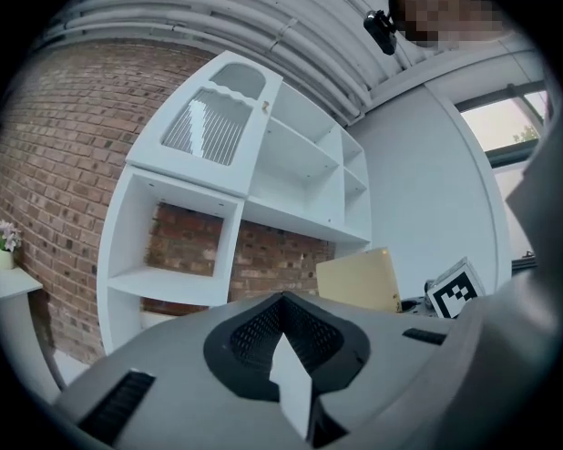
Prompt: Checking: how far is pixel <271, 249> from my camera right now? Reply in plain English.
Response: Pixel <271, 249> is at a depth of 71.7 cm.

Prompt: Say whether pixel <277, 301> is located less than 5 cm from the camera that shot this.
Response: nope

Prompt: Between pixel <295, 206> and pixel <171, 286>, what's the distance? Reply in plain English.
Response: The 3D distance between pixel <295, 206> and pixel <171, 286> comes to 63.6 cm.

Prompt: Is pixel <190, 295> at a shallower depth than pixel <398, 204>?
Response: yep

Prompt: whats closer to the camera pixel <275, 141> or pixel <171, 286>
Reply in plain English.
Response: Looking at pixel <275, 141> and pixel <171, 286>, the camera sits closer to pixel <171, 286>.

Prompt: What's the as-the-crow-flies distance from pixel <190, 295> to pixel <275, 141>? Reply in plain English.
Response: The estimated distance from pixel <275, 141> to pixel <190, 295> is 59.6 cm.

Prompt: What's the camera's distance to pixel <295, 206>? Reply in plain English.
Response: The camera depth at pixel <295, 206> is 74.0 cm.

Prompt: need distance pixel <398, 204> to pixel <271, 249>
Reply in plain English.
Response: Between pixel <398, 204> and pixel <271, 249>, the distance is 97.2 cm.

